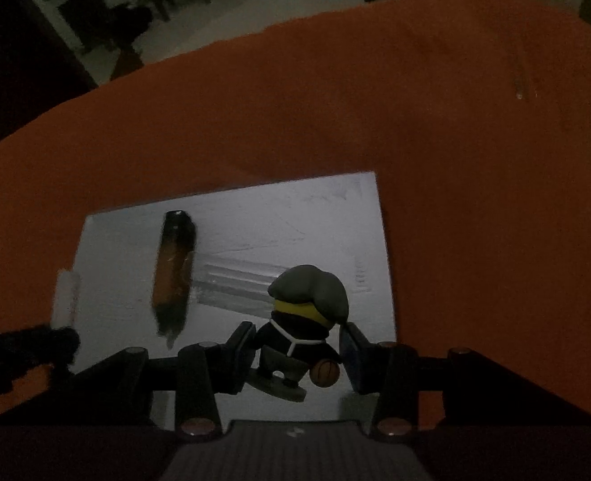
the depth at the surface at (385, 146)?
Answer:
35.1 cm.
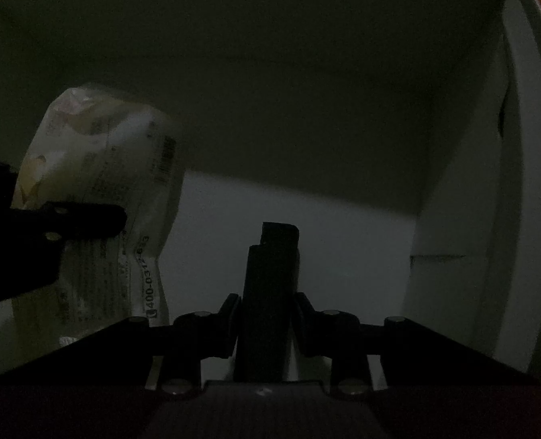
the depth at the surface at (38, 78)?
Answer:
20.4 cm.
